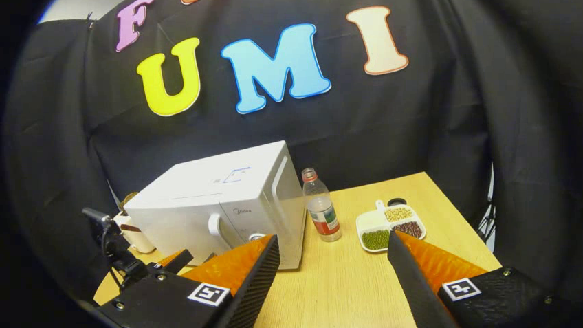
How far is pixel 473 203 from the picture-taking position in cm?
67.1

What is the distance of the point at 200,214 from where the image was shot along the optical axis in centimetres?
39.3

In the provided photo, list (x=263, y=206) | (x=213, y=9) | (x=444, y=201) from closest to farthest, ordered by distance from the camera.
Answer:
(x=263, y=206), (x=444, y=201), (x=213, y=9)

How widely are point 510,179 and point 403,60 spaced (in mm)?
584

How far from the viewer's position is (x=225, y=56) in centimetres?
69.6

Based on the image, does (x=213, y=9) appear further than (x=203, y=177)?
Yes

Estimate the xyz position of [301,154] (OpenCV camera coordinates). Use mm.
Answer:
(35, -39, 792)

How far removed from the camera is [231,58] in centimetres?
69.7

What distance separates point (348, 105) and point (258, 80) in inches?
13.09

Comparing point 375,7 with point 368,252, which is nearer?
point 368,252

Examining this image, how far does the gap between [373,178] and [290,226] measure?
0.448m

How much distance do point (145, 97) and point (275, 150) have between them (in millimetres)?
706

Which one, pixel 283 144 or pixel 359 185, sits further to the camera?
pixel 359 185

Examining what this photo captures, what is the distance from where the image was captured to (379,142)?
2.367ft

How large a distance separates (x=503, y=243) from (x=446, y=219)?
410 mm

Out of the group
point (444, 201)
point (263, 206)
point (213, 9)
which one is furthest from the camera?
point (213, 9)

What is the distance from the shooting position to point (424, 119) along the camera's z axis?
65.1 cm

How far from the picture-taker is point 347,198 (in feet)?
2.232

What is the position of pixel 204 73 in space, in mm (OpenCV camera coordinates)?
(-345, -370, 728)

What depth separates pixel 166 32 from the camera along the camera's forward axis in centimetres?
67.0

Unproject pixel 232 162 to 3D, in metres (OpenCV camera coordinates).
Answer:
(-0.149, -0.002, 0.545)

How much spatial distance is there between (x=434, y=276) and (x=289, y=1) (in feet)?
2.931

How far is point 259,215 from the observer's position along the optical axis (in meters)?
0.373
